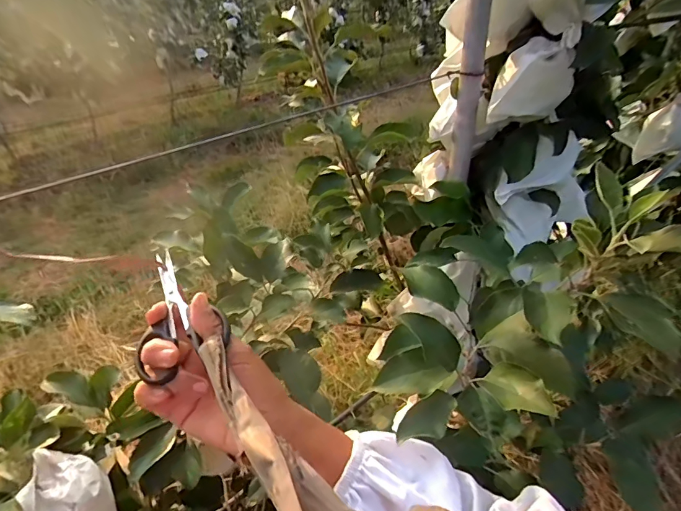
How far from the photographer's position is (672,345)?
0.278 metres

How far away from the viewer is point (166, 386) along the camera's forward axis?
1.025 feet

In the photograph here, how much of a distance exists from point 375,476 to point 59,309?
2.394 m

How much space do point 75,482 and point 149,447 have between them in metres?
0.068

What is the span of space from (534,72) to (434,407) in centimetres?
36.0

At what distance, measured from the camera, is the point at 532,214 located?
1.835ft

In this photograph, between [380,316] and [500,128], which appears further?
[380,316]

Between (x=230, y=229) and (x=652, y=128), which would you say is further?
(x=652, y=128)

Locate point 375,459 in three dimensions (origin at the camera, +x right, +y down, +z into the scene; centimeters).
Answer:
(2.7, 15.7, 32.3)

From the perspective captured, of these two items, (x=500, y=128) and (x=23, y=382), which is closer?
(x=500, y=128)

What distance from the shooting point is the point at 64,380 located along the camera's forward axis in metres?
0.416

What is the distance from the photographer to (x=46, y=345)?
179.1cm

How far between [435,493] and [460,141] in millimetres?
408

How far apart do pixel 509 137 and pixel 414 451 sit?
41.3 cm

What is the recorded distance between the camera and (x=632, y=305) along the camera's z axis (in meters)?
0.303

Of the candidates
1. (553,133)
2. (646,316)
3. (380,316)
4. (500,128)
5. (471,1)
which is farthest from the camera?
(380,316)

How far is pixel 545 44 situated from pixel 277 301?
42.3 cm

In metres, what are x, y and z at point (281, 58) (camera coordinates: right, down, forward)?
(-0.080, -0.266, 0.565)

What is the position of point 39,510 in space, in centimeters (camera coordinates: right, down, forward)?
(-23.8, 20.1, 33.1)

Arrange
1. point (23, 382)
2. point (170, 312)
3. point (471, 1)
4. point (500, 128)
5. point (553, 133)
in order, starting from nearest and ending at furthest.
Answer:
point (170, 312)
point (471, 1)
point (553, 133)
point (500, 128)
point (23, 382)

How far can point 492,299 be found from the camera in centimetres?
39.3

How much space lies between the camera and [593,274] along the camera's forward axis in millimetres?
317

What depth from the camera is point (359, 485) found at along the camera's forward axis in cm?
31.3
